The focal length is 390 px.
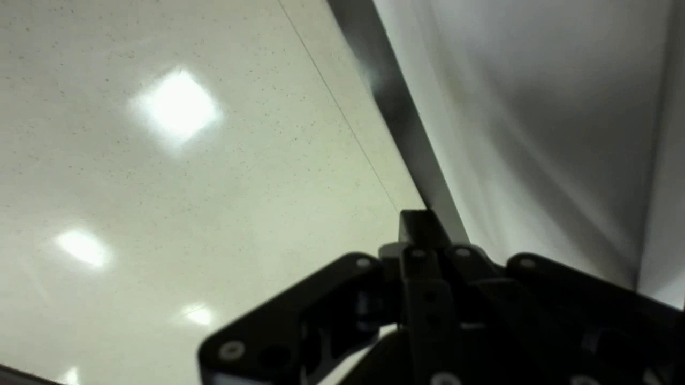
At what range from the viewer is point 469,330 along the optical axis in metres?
0.095

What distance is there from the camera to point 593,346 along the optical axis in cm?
10.3

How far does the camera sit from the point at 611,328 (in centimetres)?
10.0

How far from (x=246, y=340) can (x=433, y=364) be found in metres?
0.042

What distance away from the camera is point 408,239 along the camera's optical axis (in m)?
0.145

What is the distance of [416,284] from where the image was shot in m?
0.102

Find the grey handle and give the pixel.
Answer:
[399,112]

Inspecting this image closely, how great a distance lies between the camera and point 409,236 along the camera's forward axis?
0.480 ft

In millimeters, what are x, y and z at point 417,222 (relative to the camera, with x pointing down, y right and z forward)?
(11, 28, 153)

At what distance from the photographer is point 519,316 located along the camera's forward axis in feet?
0.297

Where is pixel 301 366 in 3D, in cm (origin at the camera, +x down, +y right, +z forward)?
(3.9, -1.0, 8.8)

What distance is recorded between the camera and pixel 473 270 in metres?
0.118
